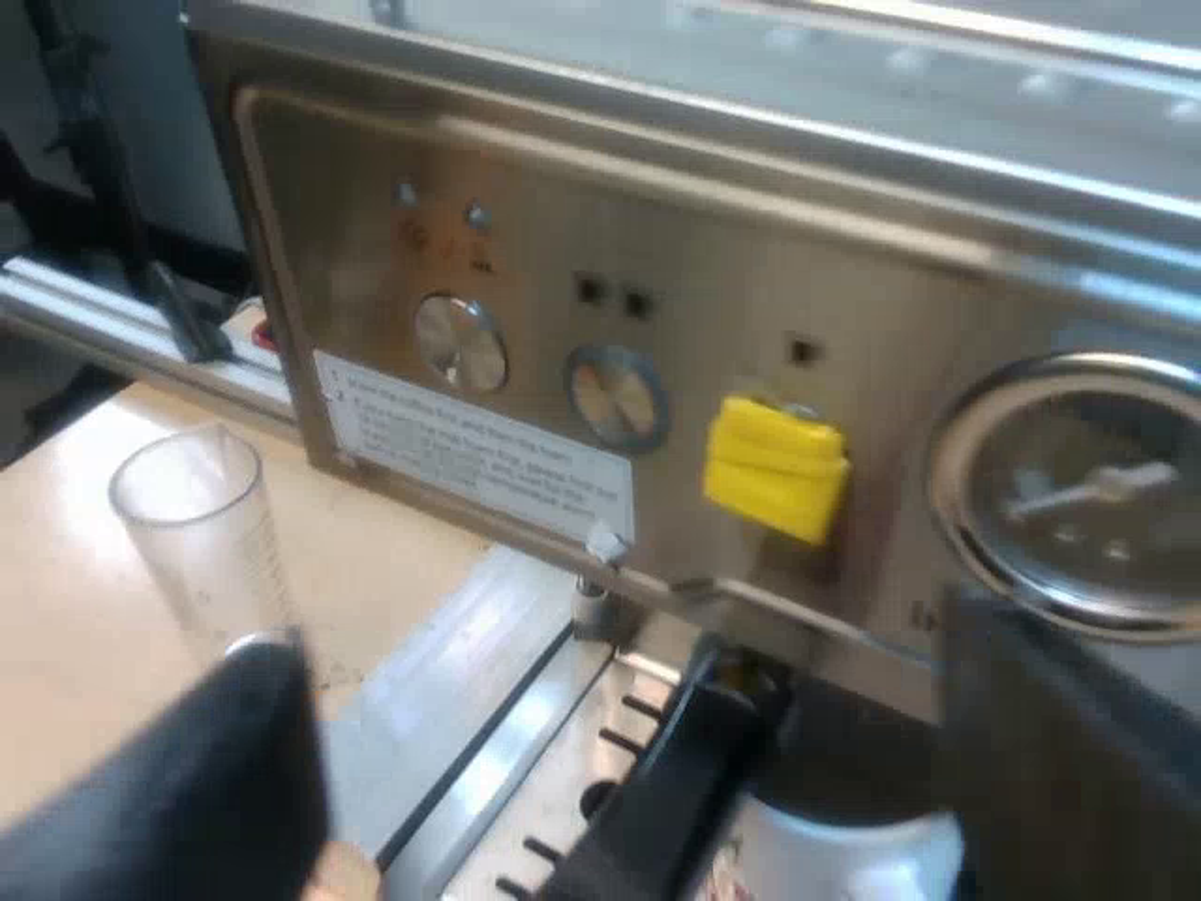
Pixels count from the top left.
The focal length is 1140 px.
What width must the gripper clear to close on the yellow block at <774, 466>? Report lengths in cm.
2.2cm
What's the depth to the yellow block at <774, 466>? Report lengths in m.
0.170m
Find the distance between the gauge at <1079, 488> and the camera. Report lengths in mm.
155mm
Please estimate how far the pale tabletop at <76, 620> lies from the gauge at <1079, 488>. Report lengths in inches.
18.6in
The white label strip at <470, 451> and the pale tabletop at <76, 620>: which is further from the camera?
the pale tabletop
